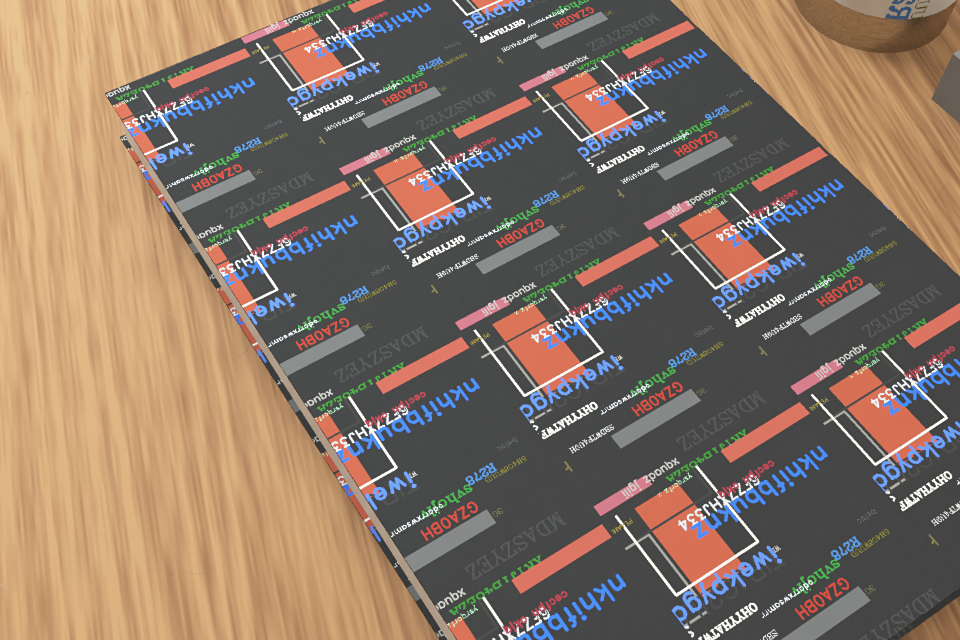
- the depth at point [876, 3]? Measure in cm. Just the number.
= 38.3
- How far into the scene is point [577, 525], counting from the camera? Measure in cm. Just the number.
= 28.2
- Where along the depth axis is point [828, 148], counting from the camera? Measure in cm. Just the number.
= 37.6
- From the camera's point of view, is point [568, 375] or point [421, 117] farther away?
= point [421, 117]
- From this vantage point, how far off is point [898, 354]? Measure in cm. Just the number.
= 31.0
